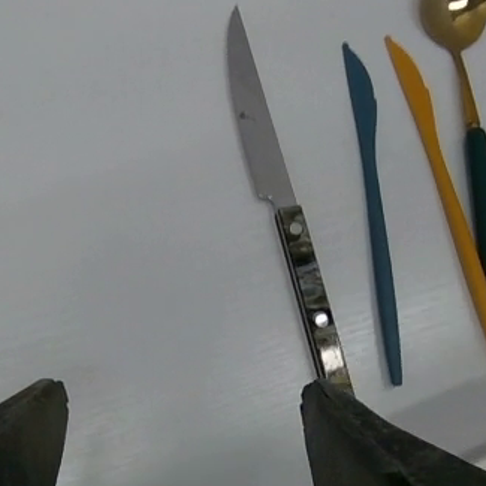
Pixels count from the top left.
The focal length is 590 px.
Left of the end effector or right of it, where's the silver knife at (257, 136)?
Right
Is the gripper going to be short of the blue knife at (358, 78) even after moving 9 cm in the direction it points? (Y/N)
Y
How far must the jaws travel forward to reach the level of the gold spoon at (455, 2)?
25.3 cm
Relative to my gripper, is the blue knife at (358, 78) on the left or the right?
Right
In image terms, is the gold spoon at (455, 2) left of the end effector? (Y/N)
N
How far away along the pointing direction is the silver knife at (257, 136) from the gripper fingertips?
17.9 cm
